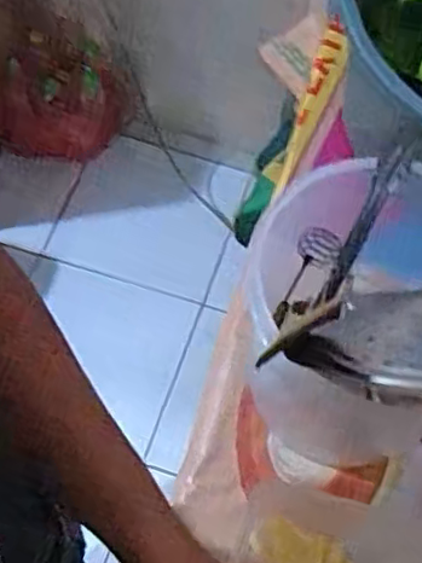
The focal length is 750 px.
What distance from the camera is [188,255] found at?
5.813 feet

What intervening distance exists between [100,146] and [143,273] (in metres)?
0.327

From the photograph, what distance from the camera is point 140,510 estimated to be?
1.502ft

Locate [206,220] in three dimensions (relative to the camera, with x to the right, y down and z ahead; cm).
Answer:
(-1.1, -13.9, 176.2)

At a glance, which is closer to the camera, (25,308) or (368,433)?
(25,308)

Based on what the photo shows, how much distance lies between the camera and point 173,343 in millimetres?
1740

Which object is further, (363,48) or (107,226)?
(107,226)

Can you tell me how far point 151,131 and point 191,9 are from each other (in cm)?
33.1

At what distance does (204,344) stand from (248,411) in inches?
35.49

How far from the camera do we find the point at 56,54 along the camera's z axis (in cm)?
173.4

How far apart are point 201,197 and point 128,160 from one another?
8.94 inches

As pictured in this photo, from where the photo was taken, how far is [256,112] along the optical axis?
1750 millimetres

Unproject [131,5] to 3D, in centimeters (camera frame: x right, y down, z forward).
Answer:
(-17.4, -59.9, 171.4)

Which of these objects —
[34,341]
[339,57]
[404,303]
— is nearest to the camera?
[34,341]

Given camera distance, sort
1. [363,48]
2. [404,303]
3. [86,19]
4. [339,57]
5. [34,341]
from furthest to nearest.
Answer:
[86,19] > [339,57] > [363,48] > [404,303] > [34,341]

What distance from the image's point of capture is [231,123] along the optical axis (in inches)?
71.09

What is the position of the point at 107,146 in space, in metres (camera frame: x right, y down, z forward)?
(-0.248, -0.319, 1.840)

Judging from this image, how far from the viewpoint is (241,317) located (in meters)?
0.851

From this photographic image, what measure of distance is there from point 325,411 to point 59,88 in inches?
47.90

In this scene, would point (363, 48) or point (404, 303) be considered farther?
point (363, 48)

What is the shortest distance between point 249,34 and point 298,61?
1.622 feet

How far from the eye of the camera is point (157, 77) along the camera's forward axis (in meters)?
1.819

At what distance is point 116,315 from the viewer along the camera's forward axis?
1.790 meters
